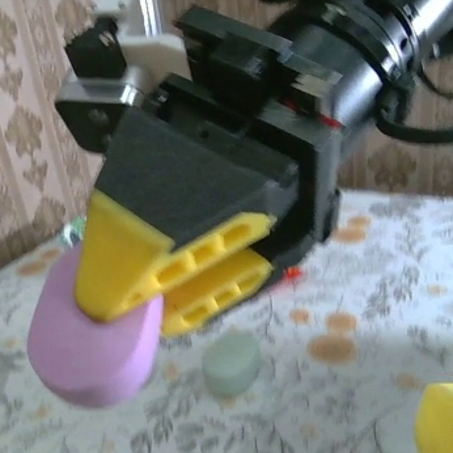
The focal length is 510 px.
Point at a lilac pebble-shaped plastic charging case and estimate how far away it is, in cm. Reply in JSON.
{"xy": [96, 341], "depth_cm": 16.0}
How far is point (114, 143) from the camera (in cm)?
16.8
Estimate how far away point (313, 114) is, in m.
0.16
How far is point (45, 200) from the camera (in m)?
0.77
